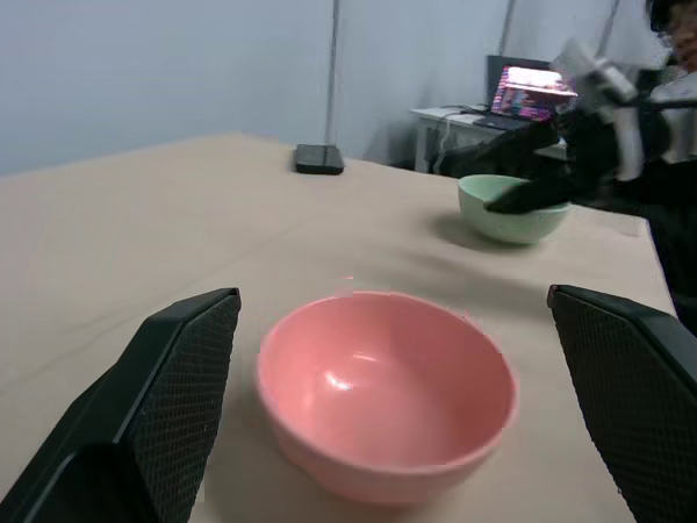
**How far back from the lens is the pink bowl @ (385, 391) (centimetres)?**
28.3 cm

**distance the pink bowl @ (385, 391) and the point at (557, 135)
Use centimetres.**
24.4 cm

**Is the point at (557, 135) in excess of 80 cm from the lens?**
no

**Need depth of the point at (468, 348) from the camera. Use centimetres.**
27.4 cm

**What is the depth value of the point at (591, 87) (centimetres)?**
32.4 cm

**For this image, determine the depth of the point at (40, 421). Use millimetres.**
253 mm

